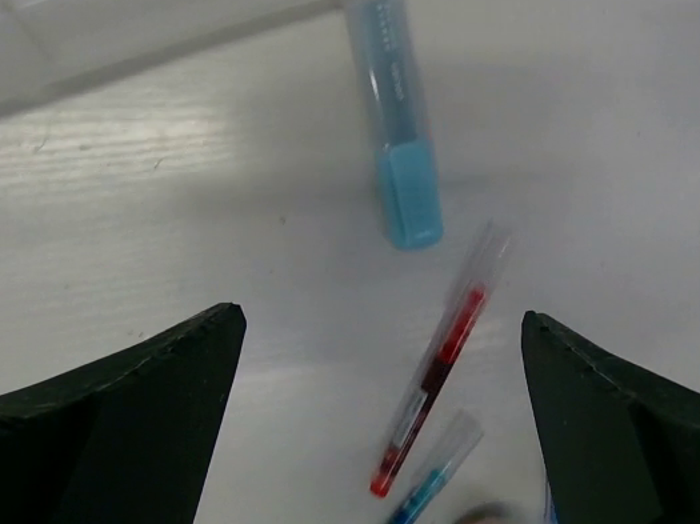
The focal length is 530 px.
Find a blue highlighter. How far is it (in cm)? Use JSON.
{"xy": [378, 23], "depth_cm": 20.6}
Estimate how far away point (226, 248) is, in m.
0.22
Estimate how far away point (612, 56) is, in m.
0.24
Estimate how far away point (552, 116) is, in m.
0.24
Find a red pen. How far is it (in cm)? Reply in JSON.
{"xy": [487, 258], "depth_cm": 24.5}
